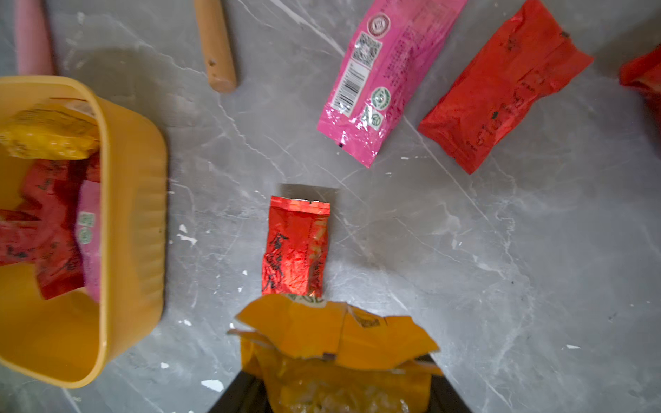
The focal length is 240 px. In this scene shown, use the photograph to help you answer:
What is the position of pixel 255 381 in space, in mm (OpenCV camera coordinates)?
(-21, 47, 68)

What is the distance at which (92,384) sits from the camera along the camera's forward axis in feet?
0.981

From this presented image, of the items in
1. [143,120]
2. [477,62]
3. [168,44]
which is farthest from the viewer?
[168,44]

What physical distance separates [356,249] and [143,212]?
0.648 feet

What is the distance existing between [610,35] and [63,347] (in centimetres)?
53.6

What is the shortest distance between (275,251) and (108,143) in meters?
0.151

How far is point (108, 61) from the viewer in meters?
0.273

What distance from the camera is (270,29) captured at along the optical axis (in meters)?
0.226

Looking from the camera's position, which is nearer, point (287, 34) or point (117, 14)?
point (287, 34)

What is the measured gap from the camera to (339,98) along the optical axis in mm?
182

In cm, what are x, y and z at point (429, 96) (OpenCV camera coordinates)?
(8.3, -8.5, 19.6)

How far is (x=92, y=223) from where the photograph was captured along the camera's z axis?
21.5 cm

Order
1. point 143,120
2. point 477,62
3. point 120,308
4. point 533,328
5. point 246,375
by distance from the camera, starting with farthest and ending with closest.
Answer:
1. point 143,120
2. point 120,308
3. point 533,328
4. point 477,62
5. point 246,375

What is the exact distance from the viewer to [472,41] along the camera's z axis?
0.187m

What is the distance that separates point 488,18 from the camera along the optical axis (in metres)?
0.184

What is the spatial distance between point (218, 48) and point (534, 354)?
0.358 metres

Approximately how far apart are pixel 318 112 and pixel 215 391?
29.2 centimetres

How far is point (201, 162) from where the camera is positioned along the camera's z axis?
0.817 feet

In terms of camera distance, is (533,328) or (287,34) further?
(287,34)

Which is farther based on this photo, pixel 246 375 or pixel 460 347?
pixel 460 347

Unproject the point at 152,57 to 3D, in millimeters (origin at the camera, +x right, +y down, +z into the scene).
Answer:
(-190, -149, 259)

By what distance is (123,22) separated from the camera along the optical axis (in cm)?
26.7

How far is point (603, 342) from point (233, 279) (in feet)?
1.037
